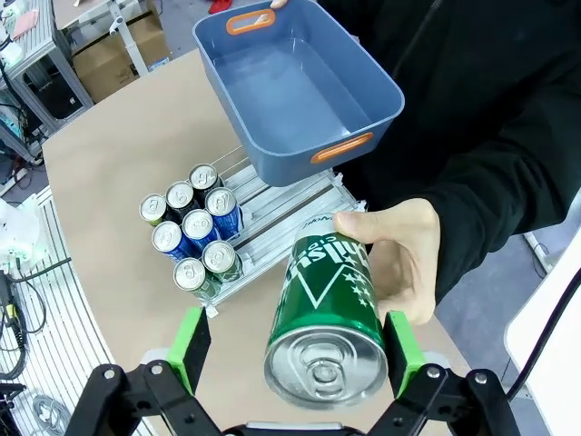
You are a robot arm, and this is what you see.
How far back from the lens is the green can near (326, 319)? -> 12.8 centimetres from the camera.
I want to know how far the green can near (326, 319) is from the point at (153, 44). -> Best guess: 202.4 centimetres.
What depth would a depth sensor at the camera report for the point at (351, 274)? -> That's 16.1 centimetres.
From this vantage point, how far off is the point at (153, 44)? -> Roughly 160.9 centimetres.
